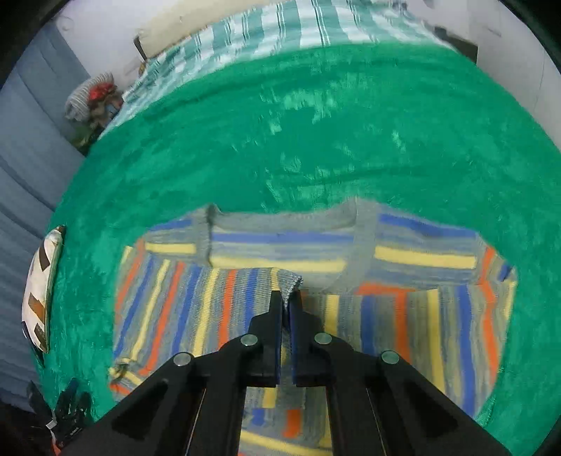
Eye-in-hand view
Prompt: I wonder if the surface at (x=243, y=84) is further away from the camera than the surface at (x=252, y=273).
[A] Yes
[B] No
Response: [A] Yes

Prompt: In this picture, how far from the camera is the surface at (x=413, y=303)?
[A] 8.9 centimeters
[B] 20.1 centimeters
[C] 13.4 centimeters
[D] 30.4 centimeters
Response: [C] 13.4 centimeters

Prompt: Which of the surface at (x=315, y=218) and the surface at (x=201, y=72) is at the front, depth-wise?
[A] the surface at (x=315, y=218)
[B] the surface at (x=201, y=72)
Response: [A] the surface at (x=315, y=218)

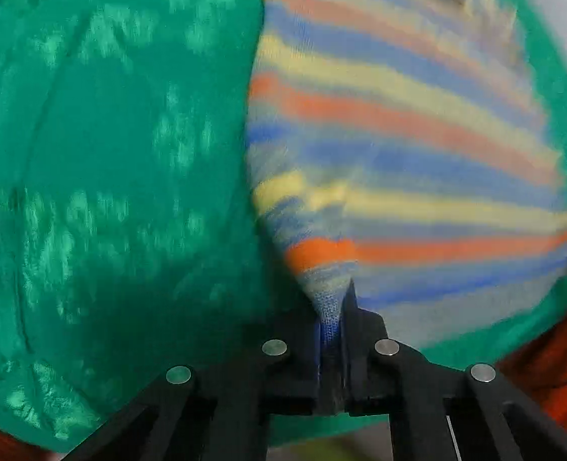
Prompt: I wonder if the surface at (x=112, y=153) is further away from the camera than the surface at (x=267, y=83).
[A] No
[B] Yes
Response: [A] No

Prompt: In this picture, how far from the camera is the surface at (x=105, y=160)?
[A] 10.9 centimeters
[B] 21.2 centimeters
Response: [A] 10.9 centimeters

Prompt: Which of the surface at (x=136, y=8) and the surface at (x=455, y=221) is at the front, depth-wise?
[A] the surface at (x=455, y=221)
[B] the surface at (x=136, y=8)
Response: [B] the surface at (x=136, y=8)

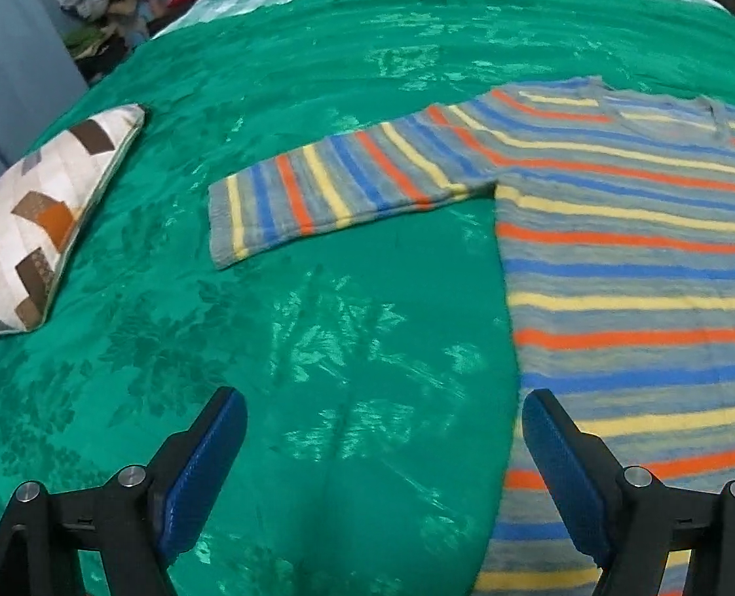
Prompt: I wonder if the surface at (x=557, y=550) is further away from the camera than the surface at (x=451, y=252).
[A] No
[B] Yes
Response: [A] No

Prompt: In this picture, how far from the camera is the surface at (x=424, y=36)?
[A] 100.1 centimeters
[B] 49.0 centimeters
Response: [B] 49.0 centimeters

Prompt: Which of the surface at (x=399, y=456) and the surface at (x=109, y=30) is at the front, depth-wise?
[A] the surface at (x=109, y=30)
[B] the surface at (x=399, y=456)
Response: [B] the surface at (x=399, y=456)

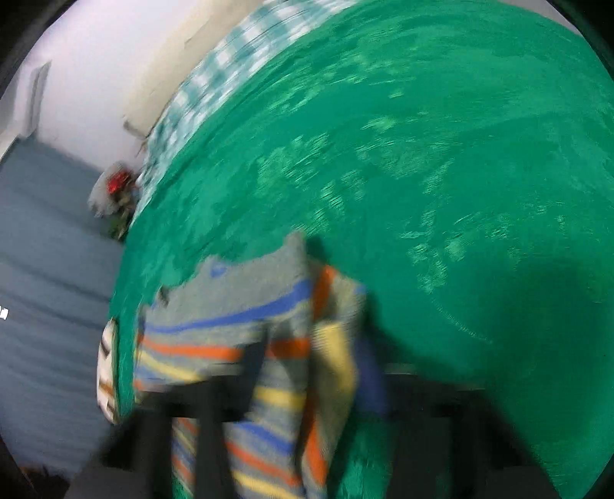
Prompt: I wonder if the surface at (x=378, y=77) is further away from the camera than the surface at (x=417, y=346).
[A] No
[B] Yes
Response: [B] Yes

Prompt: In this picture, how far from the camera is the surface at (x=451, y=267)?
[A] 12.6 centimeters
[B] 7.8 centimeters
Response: [B] 7.8 centimeters

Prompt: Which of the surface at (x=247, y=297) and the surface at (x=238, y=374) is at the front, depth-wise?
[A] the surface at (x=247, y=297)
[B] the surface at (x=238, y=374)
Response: [B] the surface at (x=238, y=374)

